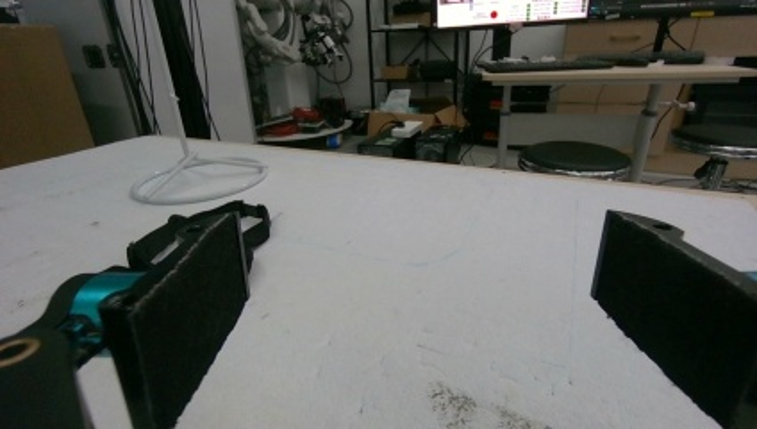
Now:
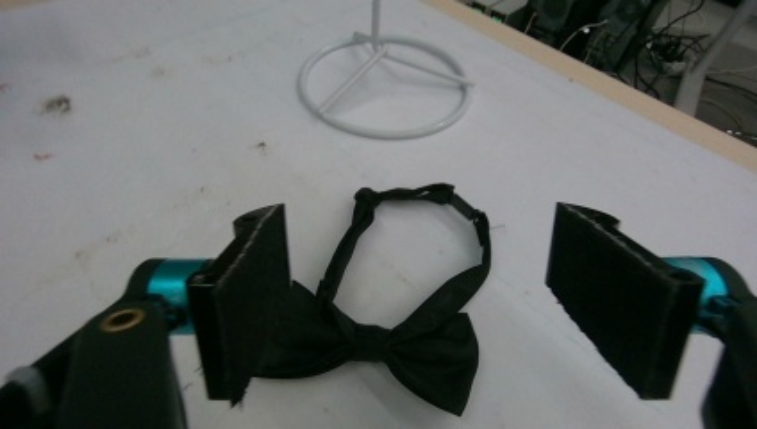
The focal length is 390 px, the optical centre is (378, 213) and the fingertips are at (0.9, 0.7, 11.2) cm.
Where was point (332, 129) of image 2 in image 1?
[158, 205]
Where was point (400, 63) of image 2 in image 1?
[212, 168]
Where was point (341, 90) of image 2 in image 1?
[165, 186]
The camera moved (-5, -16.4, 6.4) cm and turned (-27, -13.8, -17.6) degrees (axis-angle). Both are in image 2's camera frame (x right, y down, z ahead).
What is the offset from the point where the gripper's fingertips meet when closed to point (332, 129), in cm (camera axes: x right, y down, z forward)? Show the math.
Match in image 1: (158, 205)
Lens distortion: small
With the camera's turn undone = (158, 205) rotated by (27, 13.8, 17.6) degrees = (286, -43)
Shift in y = -43 - 129 = -172 px
Pixels from centre = -43 - 213 = -256 px
Depth = (focal length * move down - pixels from centre * move ahead) / shift = (390 * (-16.4) - (-256) * 6.4) / (-172) = (-6396 - (-1638.4)) / (-172) = -4757.6 / (-172) = 27.7 cm
Right of the camera = (x - centre x) * depth / focal length = (332 - 378) * 27.7 / 390 = -3.3 cm
Down from the camera = (y - centre y) * depth / focal length = (129 - 213) * 27.7 / 390 = -6.0 cm
Offset = (right, down, depth) - fingertips = (-3.3, -6.0, 27.7) - (0.9, 0.7, 11.2) = (-4.2, -6.7, 16.5) cm
Would the fingertips close on that exact spot? no
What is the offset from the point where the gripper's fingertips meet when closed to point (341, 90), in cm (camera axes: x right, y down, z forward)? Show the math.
Match in image 1: (165, 186)
Lens distortion: small
With the camera's turn undone = (165, 186) rotated by (27, 13.8, 17.6) degrees = (296, -65)
Shift in y = -65 - 90 = -155 px
Pixels from centre = -65 - 213 = -278 px
Depth = (focal length * move down - pixels from centre * move ahead) / shift = (390 * (-16.4) - (-278) * 6.4) / (-155) = (-6396 - (-1779.2)) / (-155) = -4616.8 / (-155) = 29.8 cm
Right of the camera = (x - centre x) * depth / focal length = (341 - 378) * 29.8 / 390 = -2.8 cm
Down from the camera = (y - centre y) * depth / focal length = (90 - 213) * 29.8 / 390 = -9.4 cm
Offset = (right, down, depth) - fingertips = (-2.8, -9.4, 29.8) - (0.9, 0.7, 11.2) = (-3.7, -10.1, 18.6) cm
Would the fingertips close on that exact spot? no
